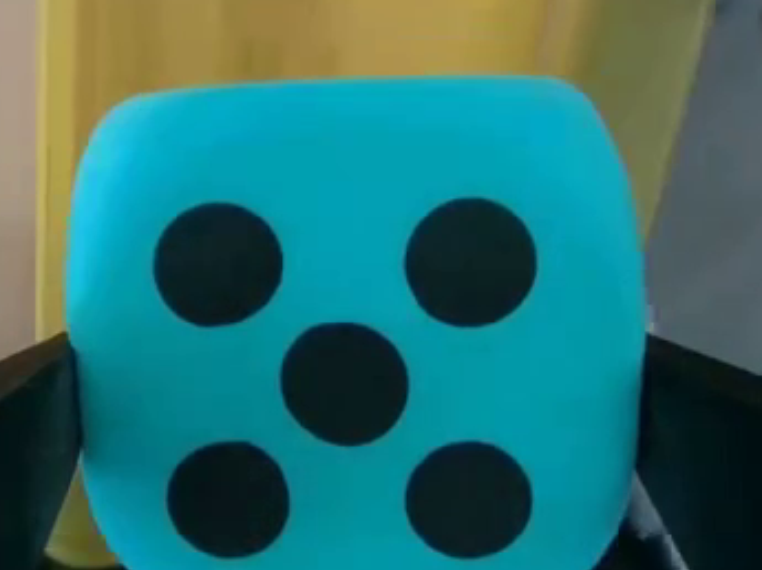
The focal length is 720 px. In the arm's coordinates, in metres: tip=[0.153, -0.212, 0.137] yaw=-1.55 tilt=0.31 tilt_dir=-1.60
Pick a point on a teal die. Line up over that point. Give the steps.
Teal die: pixel (339, 359)
Where the gripper would land: (355, 356)
Error right in the image ≈ -0.008 m
Error up in the image ≈ 0.008 m
Image right, in the arm's axes = (cos(yaw), sin(yaw)) = (cos(-1.55), sin(-1.55)) = (0.021, -1.000)
Image up, in the arm's axes = (-sin(yaw), cos(yaw)) = (1.000, 0.021)
Move = error right × image right + error up × image up = -0.008 × (0.021, -1.000) + 0.008 × (1.000, 0.021) = (0.008, 0.008) m
Goal = tip + move = (0.153, -0.212) + (0.008, 0.008) = (0.161, -0.204) m
Length of the move = √(0.008² + 0.008²) = 0.011 m
Lined up before moving (within 0.02 m)? 0.011 < 0.02, so yes
